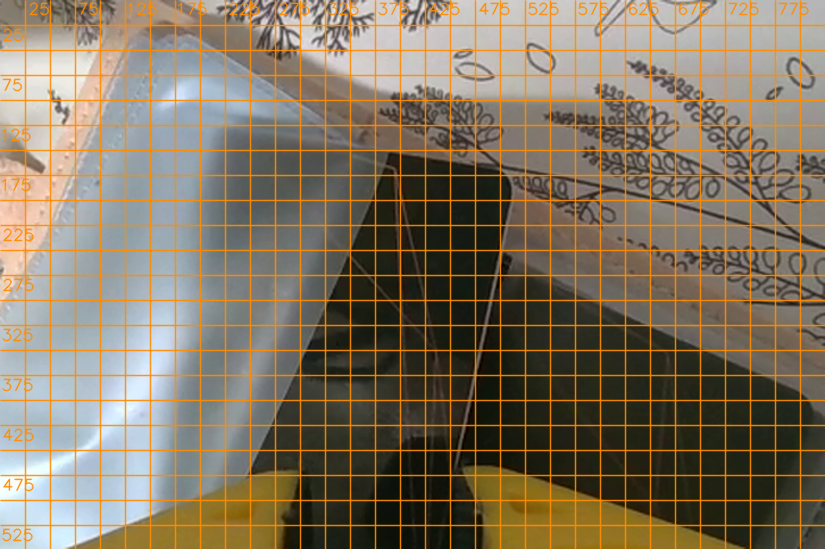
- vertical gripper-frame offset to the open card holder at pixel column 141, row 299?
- Up: 0.2 cm.
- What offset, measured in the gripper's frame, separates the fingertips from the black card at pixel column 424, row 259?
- Right: 0.6 cm; up: 2.5 cm; forward: 1.8 cm.
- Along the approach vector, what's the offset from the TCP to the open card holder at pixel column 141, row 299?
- Around 4.7 cm.
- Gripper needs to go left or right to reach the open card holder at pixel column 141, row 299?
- Left.
